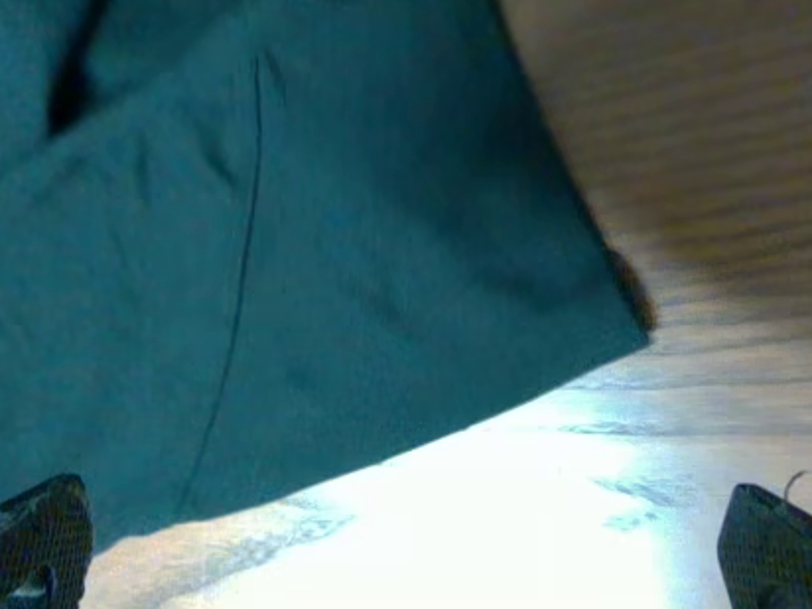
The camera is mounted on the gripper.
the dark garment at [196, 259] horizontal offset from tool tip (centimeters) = 6.7 left
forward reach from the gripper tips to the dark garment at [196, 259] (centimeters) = 11.6
